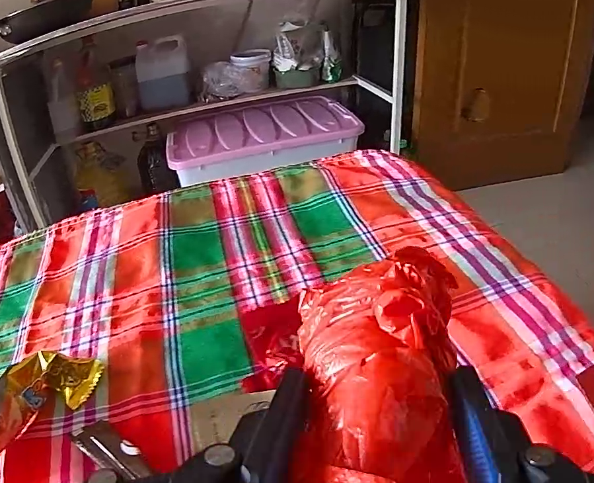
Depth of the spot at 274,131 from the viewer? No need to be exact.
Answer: Somewhere near 1.06 m.
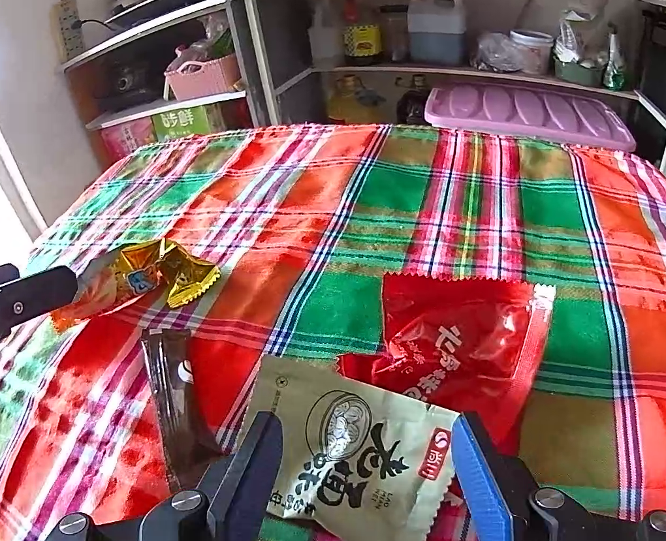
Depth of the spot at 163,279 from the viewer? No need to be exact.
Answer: Somewhere near 0.24 m.
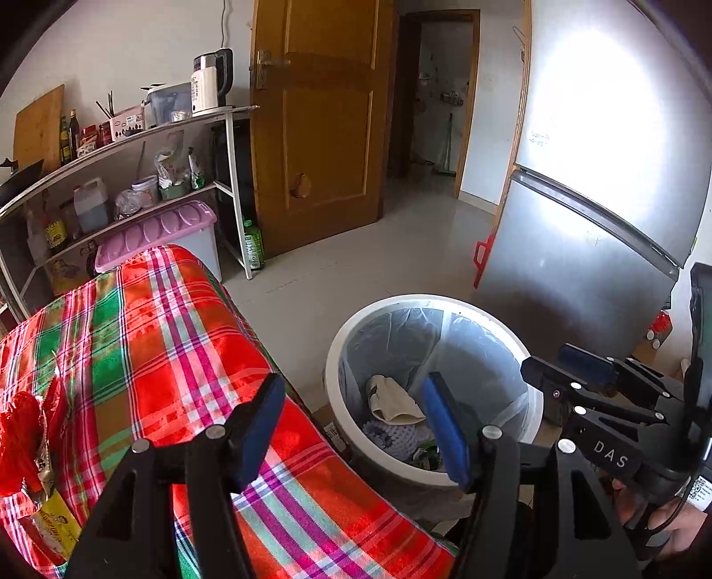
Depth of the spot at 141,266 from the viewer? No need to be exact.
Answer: Somewhere near 0.30 m.
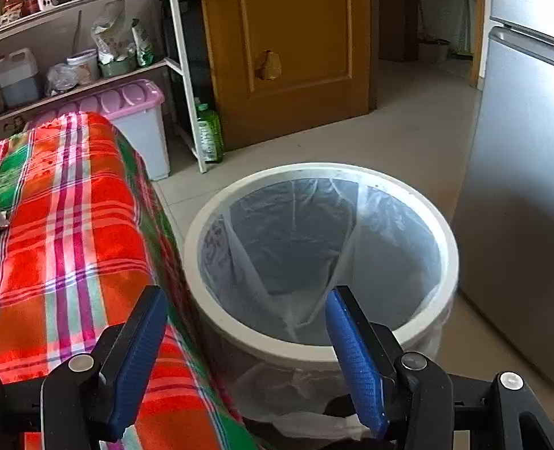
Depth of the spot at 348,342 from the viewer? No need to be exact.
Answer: Somewhere near 0.10 m.
